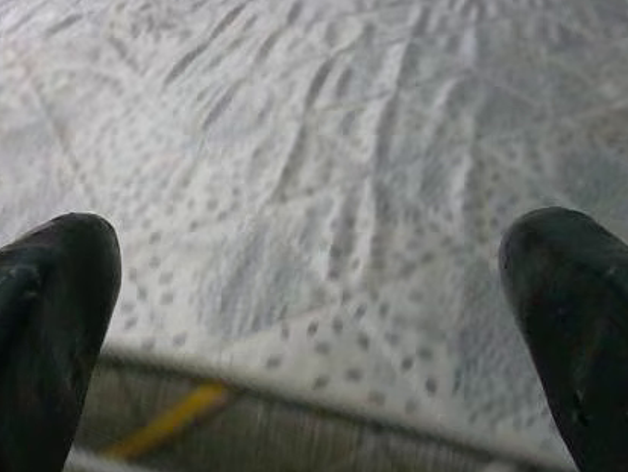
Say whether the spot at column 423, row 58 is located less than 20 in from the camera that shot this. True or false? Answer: False
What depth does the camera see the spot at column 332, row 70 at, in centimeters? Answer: 60.0 cm from the camera.
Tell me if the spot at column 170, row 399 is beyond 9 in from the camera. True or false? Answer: True
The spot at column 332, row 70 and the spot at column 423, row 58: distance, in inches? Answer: They're about 3.9 in apart.
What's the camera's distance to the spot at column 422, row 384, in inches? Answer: Looks like 12.6 in.
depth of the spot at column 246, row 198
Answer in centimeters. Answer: Close to 43.6 cm.
